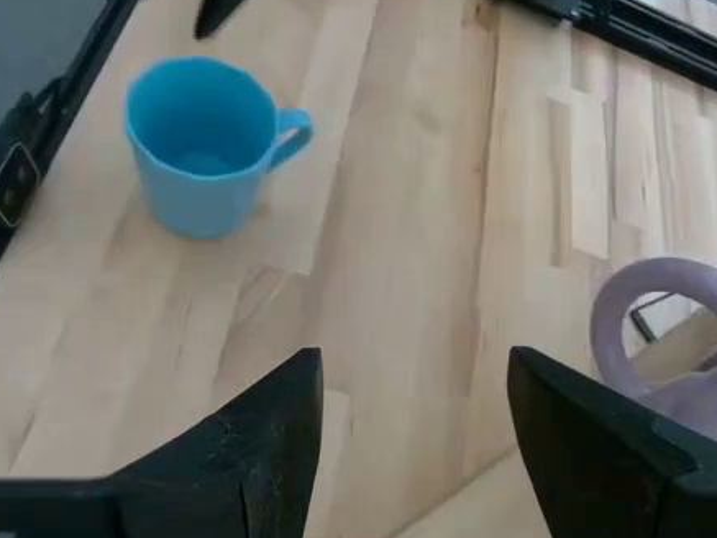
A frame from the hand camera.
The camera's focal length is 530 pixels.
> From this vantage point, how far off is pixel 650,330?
48.1 centimeters
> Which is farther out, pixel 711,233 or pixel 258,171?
pixel 711,233
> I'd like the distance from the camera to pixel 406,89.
50.6 centimeters
